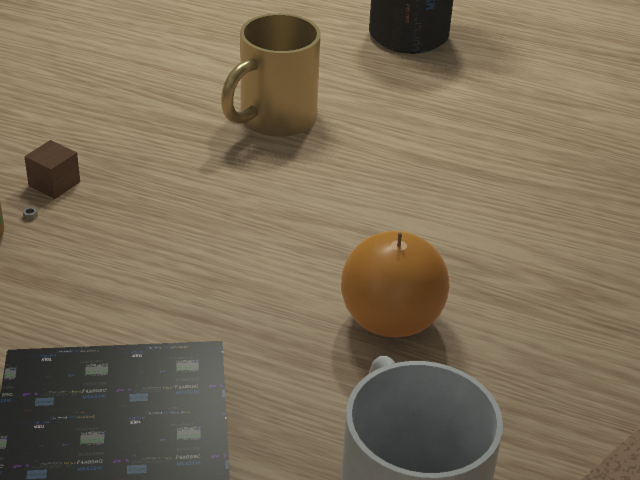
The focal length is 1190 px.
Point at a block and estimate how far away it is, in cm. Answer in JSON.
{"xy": [52, 169], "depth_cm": 91.2}
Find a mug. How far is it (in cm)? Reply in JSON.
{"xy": [420, 425], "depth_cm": 67.9}
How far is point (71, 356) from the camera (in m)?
0.77
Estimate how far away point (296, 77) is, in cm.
97.5
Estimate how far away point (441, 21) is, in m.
1.11
